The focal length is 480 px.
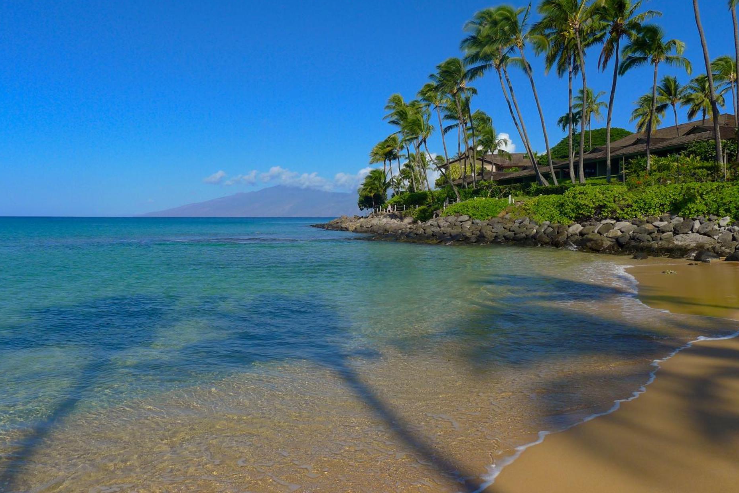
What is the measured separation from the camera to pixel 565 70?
34.0 metres

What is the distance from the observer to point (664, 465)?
11.3ft

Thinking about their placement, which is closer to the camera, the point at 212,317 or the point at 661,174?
the point at 212,317

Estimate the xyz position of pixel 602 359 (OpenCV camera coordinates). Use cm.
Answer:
(311, 151, 641)

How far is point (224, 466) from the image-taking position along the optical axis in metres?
3.84

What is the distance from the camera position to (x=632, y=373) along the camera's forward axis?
5.70 meters

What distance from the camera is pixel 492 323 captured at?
9.00m

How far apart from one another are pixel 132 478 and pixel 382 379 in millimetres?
3015

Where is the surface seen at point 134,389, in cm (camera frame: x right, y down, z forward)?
(-282, 172, 579)

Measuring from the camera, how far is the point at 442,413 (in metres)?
4.76

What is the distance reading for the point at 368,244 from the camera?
36531 millimetres

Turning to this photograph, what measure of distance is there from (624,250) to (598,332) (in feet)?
58.2

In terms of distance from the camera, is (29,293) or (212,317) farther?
(29,293)

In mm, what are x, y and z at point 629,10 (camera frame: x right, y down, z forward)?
(15654, -14206, 28826)

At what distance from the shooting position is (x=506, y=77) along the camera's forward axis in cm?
3578

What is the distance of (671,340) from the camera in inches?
282

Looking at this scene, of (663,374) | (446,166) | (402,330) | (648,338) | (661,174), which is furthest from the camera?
(446,166)

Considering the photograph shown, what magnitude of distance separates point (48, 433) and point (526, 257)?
2045 cm

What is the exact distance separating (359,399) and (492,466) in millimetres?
1944

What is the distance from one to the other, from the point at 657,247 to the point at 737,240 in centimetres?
293

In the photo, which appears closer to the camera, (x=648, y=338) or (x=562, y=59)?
(x=648, y=338)

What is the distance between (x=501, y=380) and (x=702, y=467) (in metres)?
2.47

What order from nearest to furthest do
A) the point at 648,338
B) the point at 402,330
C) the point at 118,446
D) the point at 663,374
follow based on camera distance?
the point at 118,446, the point at 663,374, the point at 648,338, the point at 402,330
